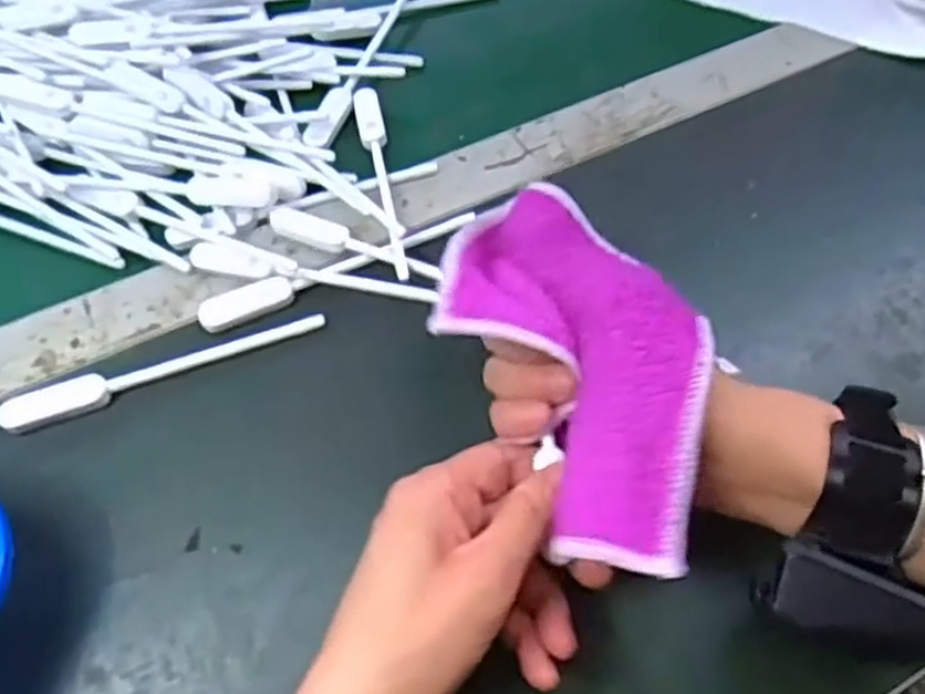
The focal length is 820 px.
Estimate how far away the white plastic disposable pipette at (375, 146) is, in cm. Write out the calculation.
Opposite edges: (360, 88), (408, 279)
Physical size ≈ 10.8 cm
Apparent size = √((408 − 360)² + (279 − 88)²) = 197 px
Depth = focal length × physical size / apparent size = 820 × 10.8 / 197 = 45.0 cm
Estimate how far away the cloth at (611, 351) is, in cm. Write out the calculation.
Opposite edges: (494, 209), (685, 575)
Physical size ≈ 16.4 cm
Apparent size = √((685 − 494)² + (575 − 209)²) = 413 px
Depth = focal length × physical size / apparent size = 820 × 16.4 / 413 = 32.6 cm
